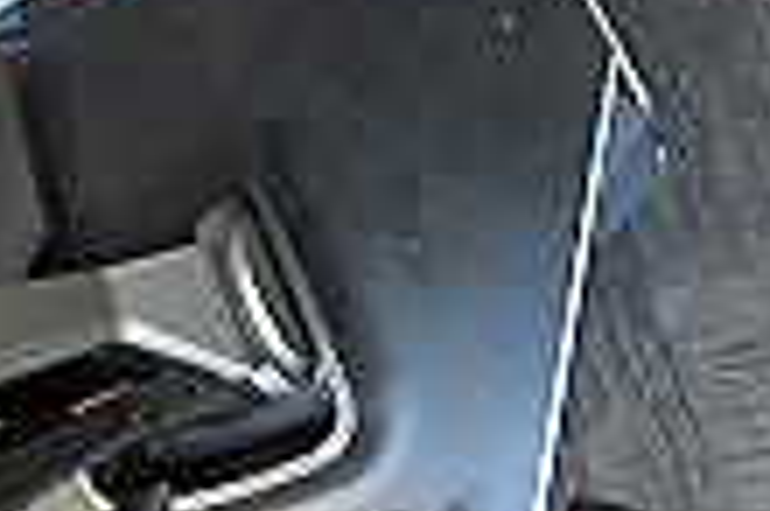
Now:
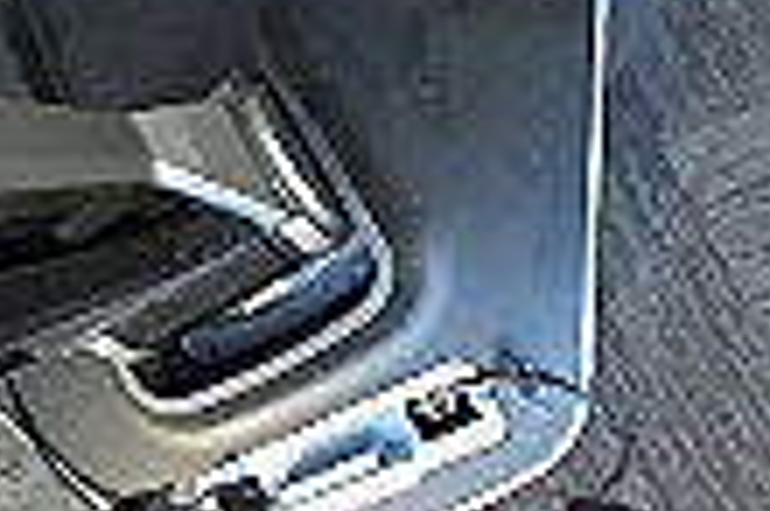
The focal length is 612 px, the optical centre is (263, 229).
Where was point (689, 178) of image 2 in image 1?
[673, 330]
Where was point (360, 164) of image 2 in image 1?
[336, 305]
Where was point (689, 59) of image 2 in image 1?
[687, 215]
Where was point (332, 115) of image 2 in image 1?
[317, 250]
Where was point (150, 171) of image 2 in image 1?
[115, 325]
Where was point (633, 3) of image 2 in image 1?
[628, 180]
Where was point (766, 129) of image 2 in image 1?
[754, 295]
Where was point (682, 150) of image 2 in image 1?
[669, 301]
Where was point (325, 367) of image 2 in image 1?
[276, 498]
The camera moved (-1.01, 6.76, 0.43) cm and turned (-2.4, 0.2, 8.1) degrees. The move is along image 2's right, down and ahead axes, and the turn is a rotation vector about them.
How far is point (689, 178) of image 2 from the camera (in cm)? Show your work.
In image 1: (673, 330)
Lens distortion: small
With the camera's turn undone = (673, 330) rotated by (2.4, -0.2, -8.1) degrees = (677, 246)
Shift in y = 246 - 178 = 68 px
Pixels from centre = 246 - 229 = 17 px
Depth = (focal length · move down - pixels from centre · move ahead) / shift = (612 · 6.76 - 17 · 0.43) / 68 = (4137.12 - 7.31) / 68 = 4129.81 / 68 = 60.7 cm
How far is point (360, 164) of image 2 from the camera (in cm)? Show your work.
In image 1: (336, 305)
Lens distortion: small
With the camera's turn undone = (336, 305) rotated by (2.4, -0.2, -8.1) degrees = (342, 268)
Shift in y = 268 - 164 = 104 px
Pixels from centre = 268 - 229 = 39 px
Depth = (focal length · move down - pixels from centre · move ahead) / shift = (612 · 6.76 - 39 · 0.43) / 104 = (4137.12 - 16.77) / 104 = 4120.35 / 104 = 39.6 cm
